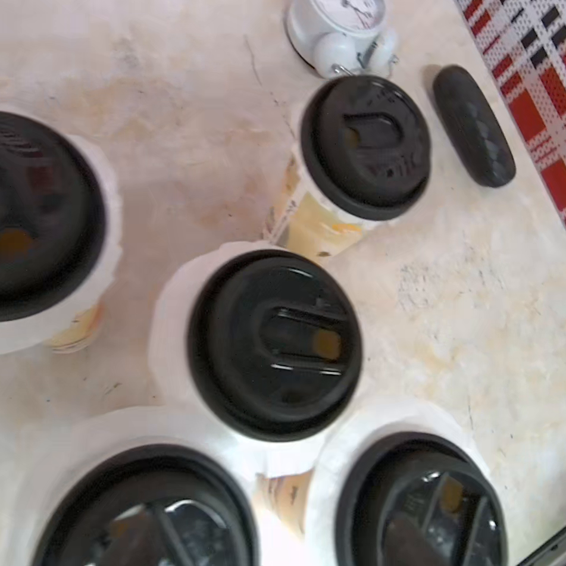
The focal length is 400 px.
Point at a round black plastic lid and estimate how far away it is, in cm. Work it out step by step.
Position in the image: (366, 146)
Endpoints: (366, 75), (366, 218)
Span in the image = 218 - 75 = 143 px
Actual span: about 8.2 cm
Depth = focal length * actual span / span in the image = 400 * 8.2 / 143 = 22.9 cm
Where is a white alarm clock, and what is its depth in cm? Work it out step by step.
Position in the image: (339, 33)
Endpoints: (285, 19), (386, 15)
Span in the image = sqrt((386 - 285)^2 + (19 - 15)^2) = 101 px
Actual span: about 11.8 cm
Depth = focal length * actual span / span in the image = 400 * 11.8 / 101 = 46.7 cm
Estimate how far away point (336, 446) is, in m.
0.198
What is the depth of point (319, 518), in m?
0.188
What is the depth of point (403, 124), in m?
0.244
